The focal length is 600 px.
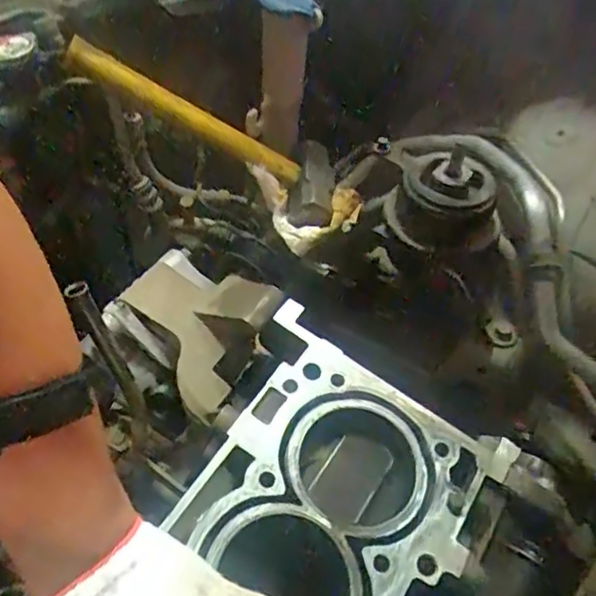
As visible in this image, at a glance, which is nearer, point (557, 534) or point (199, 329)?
point (557, 534)

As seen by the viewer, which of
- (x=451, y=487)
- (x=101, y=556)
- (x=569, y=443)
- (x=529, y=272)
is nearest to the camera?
(x=101, y=556)

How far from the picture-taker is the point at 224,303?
495 millimetres

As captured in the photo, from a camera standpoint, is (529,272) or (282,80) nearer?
(529,272)

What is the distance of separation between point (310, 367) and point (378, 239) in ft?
0.510

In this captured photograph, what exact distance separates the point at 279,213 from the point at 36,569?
0.371m

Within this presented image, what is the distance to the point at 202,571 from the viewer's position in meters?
0.339

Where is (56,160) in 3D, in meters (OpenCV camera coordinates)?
(-0.221, -0.126, 0.546)

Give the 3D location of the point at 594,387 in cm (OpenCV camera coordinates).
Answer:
(24.2, 7.4, 48.8)

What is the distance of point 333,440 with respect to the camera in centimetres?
44.5

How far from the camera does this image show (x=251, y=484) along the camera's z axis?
1.314 ft

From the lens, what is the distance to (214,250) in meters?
0.666

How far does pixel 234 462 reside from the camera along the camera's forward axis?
409 millimetres

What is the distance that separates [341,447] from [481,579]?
128 mm

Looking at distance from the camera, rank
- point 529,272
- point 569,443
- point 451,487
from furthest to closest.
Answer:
point 569,443, point 529,272, point 451,487

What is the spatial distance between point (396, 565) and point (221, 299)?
0.799 ft

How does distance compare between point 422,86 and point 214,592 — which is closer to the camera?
point 214,592

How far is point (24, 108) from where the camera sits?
0.500 metres

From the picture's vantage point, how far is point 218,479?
1.325 feet

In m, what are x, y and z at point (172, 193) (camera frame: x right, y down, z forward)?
(-0.135, -0.112, 0.642)

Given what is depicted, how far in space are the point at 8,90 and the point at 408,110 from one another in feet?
1.158

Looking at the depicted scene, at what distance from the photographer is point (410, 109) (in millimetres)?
564
